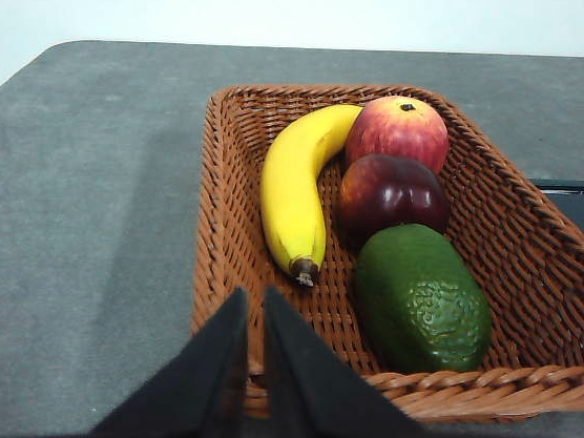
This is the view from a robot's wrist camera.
The gripper's remaining advance to be level with the wicker basket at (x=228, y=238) is 11.6 centimeters.
Along where the gripper points, the separation between its tips and the red apple is 20.5 centimeters.
Along where the gripper points, the separation between its tips and the dark purple fruit is 14.6 centimeters.
To bring the tool in line with the red apple, nudge it right.
The off-center distance of the banana from the gripper centerline is 2.3 centimeters right.
